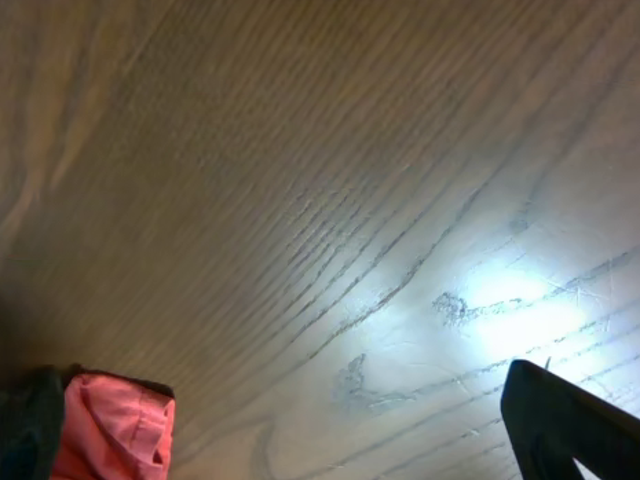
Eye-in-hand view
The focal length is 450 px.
For this image, determine the depth of the surface at (397, 124). Use centimeters.

Close to 19.2 centimetres.

what is distance of the surface at (306, 201) to the camera
Use centimeters.

Estimated at 21.0 centimetres.

Which lies at the greater depth: the surface at (7, 61) or the surface at (219, 388)?

the surface at (219, 388)

Looking at this photo, what's the depth of the surface at (95, 173) in centimeters?

It's roughly 21.7 centimetres from the lens.

From where this photo was taken, how far away is the surface at (310, 219) in centimeters?

21.4 centimetres, roughly.

Estimate depth: the surface at (560, 37). Use centimeters.

About 17.4 centimetres from the camera.

Please compute the straight-line distance between the surface at (306, 201) and the surface at (95, 173). Use centimeters.

Just about 10.8 centimetres.

